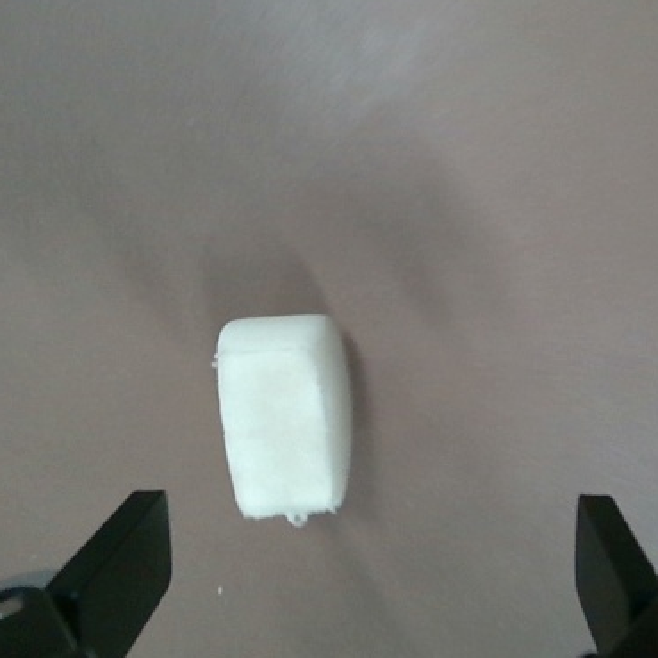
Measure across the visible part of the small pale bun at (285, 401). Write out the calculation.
True span ~ 6.1 cm
Opposite edges: (273, 315), (302, 522)
Span in the image = sqrt((302 - 273)**2 + (522 - 315)**2) = 209 px
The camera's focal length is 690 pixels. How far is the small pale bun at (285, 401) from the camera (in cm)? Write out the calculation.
Distance = focal length * true span / span in the image = 690 * 6.1 / 209 = 20.1 cm
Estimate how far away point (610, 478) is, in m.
0.233
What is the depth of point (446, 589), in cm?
23.8
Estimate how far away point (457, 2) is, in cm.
22.6
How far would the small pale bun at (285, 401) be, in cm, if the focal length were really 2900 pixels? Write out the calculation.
Distance = focal length * true span / span in the image = 2900 * 6.1 / 209 = 84.6 cm
